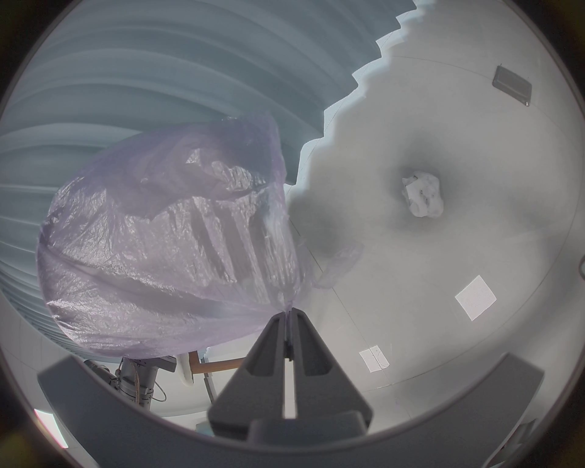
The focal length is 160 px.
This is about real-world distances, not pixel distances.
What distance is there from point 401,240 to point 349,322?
0.275 m

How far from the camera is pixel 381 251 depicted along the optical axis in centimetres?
36.9

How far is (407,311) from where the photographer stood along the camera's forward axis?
296mm

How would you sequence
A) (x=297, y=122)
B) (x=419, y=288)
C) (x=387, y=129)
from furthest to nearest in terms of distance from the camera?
(x=297, y=122) > (x=387, y=129) > (x=419, y=288)

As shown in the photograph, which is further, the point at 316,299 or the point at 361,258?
the point at 316,299

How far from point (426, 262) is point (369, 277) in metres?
0.150

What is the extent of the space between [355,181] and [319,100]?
1.128 ft

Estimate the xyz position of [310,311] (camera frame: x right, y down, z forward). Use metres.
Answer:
(0.068, 0.279, 0.535)

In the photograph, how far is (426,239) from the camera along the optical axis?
0.285m

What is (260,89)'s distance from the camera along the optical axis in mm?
338

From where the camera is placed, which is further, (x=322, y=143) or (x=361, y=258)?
(x=322, y=143)

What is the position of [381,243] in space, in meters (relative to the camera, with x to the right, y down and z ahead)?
(0.229, 0.024, 0.369)

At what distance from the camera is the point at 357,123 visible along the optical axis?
0.431m

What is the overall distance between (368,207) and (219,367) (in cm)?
59.5

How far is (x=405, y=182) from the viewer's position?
0.256 metres

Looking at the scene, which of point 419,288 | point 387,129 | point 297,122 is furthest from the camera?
point 297,122

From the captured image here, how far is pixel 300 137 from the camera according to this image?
1.772 ft

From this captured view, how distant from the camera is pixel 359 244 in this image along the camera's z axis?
42.0 cm

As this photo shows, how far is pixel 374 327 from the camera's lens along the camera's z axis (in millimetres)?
351

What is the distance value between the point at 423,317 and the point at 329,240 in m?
0.340

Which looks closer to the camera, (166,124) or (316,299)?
(166,124)

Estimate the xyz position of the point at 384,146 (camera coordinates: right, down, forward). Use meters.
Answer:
(0.258, -0.242, 0.365)

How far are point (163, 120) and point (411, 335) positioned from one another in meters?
0.840
